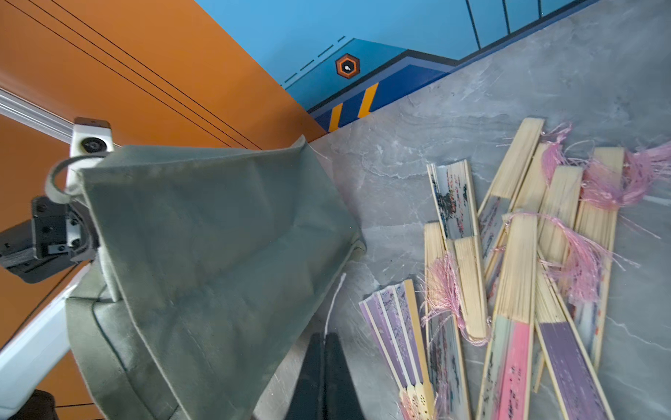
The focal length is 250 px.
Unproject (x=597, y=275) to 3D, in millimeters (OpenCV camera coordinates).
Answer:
(231, 54, 227)

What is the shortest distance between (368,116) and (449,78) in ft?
0.52

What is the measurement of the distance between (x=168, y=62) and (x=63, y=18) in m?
0.17

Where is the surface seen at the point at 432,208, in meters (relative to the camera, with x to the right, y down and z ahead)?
(0.138, -0.002, 0.358)

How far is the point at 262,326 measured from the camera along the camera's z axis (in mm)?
236

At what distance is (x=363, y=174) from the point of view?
18.49 inches

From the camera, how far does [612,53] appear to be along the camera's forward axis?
0.29m

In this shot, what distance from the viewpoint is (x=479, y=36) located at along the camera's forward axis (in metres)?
0.38

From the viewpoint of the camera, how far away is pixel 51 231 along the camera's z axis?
25.7 cm

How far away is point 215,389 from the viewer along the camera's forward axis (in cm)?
19.5

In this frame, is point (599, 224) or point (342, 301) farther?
point (342, 301)

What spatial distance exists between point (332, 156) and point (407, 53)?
22.8cm

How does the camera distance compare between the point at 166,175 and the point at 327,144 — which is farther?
the point at 327,144

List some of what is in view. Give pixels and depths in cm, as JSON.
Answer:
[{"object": "bag", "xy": [208, 239], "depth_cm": 21.5}]

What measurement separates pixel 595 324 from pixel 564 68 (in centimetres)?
28.3

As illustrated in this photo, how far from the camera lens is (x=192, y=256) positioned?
20.3 centimetres

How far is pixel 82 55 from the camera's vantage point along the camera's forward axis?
1.546ft

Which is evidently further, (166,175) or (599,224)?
(599,224)
